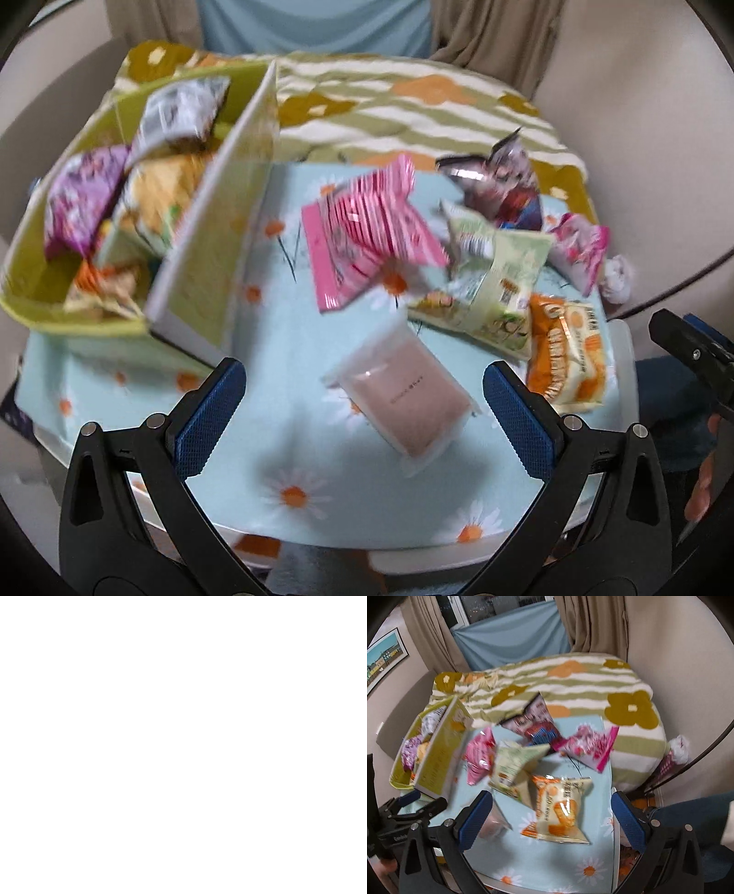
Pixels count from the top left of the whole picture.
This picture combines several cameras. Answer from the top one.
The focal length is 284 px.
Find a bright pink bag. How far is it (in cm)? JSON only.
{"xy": [372, 229], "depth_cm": 20.6}
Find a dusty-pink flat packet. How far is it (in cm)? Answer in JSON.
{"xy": [406, 404], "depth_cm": 17.6}
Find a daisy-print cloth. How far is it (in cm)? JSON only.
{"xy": [294, 367], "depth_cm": 21.5}
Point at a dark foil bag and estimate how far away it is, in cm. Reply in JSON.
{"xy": [500, 183], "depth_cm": 22.7}
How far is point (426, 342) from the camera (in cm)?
23.1
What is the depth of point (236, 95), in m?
0.262
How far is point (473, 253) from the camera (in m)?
0.194
